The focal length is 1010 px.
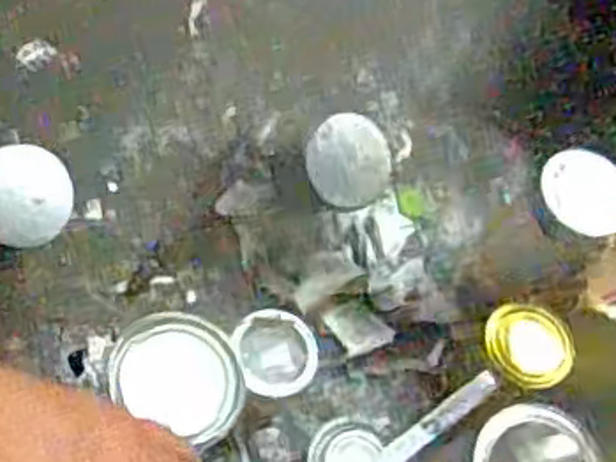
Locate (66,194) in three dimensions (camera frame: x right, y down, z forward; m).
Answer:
(-0.193, -0.029, 0.795)

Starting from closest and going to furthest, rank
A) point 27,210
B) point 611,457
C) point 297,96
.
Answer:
1. point 27,210
2. point 611,457
3. point 297,96

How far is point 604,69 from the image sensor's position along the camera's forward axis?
3.459 ft

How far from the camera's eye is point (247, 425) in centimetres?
86.3

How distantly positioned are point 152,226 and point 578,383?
39.9 centimetres

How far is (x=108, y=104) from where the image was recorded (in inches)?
38.77

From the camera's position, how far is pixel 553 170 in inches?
32.67

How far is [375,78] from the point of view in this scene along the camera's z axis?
1.091 m

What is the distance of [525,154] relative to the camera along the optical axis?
105.6 centimetres

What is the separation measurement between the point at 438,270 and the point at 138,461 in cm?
63.5

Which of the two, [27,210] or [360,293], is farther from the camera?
[360,293]

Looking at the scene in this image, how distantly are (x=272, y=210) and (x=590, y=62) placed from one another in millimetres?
364

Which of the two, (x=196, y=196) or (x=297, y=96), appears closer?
(x=196, y=196)

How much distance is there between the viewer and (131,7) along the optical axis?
1036 mm

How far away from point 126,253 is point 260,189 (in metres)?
0.140

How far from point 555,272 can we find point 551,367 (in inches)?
3.53

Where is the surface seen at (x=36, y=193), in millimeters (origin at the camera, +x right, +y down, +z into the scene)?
(-213, -30, 779)

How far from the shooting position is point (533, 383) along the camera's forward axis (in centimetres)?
83.7

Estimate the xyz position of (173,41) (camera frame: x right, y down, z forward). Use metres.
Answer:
(-0.137, -0.193, 1.035)

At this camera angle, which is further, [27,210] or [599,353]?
[599,353]

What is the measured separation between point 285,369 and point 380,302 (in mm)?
110

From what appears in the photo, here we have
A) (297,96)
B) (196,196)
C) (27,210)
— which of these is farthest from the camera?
(297,96)

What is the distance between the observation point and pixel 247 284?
92.9 centimetres
